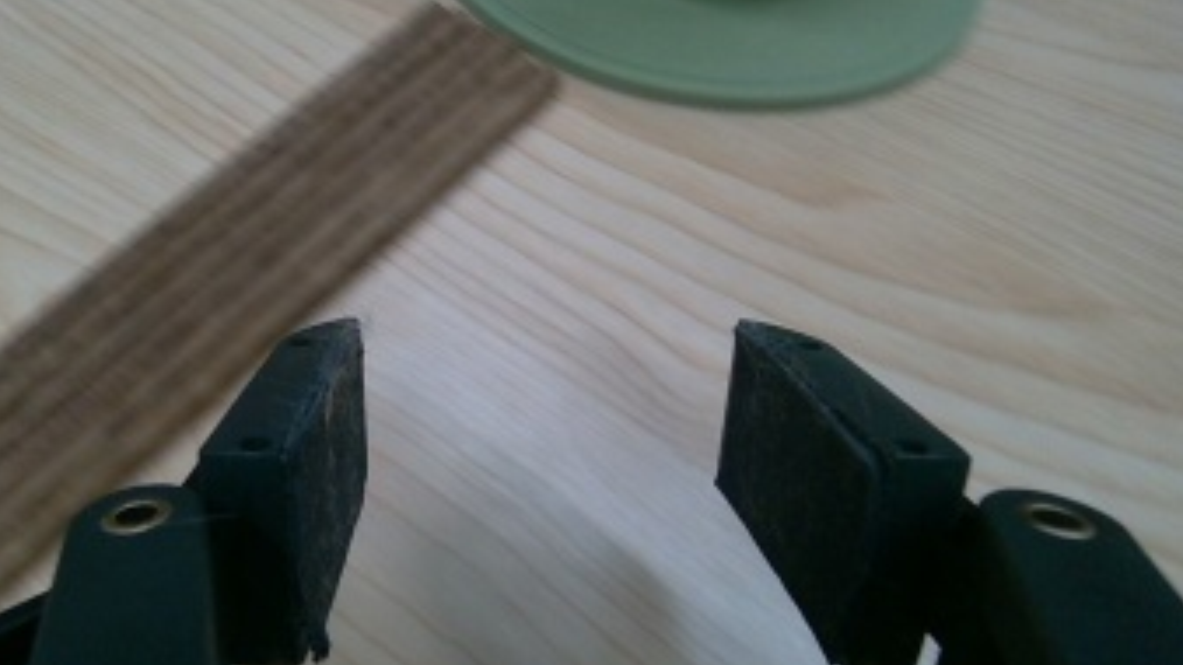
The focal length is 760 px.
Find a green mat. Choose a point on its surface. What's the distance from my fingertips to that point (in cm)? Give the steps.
Where the fingertips would meet: pixel (544, 411), depth ~ 11.2 cm
Green mat: pixel (726, 12), depth ~ 19.9 cm
Ahead = object depth - fingertip depth = 19.9 - 11.2 = 8.7 cm
Right of the fingertips ~ 5.5 cm
Down from the fingertips ~ -9.9 cm
Straight-line distance = sqrt(ahead**2 + right**2 + down**2) = sqrt(8.7**2 + 5.5**2 + (-9.9)**2) = 14.3 cm
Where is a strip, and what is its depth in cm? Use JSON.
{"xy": [145, 355], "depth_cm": 13.7}
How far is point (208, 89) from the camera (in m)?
0.18
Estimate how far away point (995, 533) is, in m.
0.07
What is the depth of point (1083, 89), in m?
0.19
